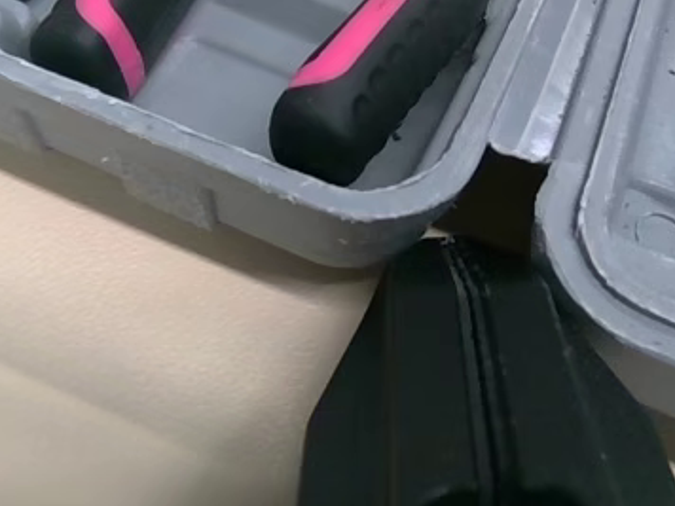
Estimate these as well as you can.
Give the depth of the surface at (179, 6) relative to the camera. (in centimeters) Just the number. 10.2
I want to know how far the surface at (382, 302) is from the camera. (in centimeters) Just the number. 7.6
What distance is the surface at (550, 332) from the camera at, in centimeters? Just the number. 6.8
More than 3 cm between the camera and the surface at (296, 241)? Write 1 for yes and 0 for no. 1
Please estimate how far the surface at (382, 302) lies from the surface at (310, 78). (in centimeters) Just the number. 2.7
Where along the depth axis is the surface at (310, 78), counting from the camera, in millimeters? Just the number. 83
